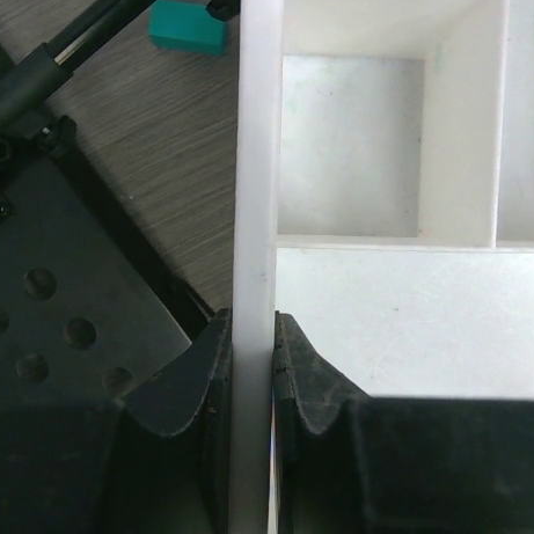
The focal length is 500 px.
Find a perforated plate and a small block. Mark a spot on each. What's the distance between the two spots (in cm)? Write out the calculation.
Perforated plate: at (12, 311), depth ≈ 34.2 cm
Small block: at (185, 30), depth ≈ 33.2 cm
Gap across the image ≈ 22.3 cm
Depth gap = 34.2 - 33.2 = 1.0 cm
Straight-line distance = √(gap across the image² + depth gap²) = √(22.3² + 1.0²) = 22.3 cm
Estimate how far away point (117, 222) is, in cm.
35.0
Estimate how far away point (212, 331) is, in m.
0.12
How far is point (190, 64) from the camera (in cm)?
35.8
